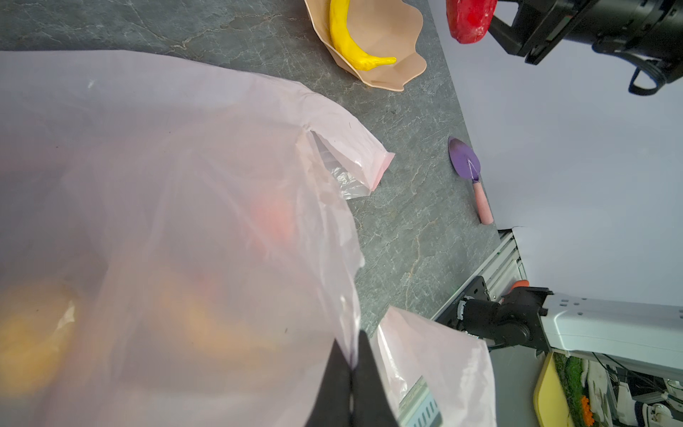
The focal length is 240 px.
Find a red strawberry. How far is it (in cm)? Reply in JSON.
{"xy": [470, 18], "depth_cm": 23.3}
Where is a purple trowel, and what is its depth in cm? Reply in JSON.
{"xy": [463, 158], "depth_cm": 54.8}
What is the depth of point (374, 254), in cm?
37.7
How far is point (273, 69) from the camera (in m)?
0.33
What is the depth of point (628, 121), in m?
0.45
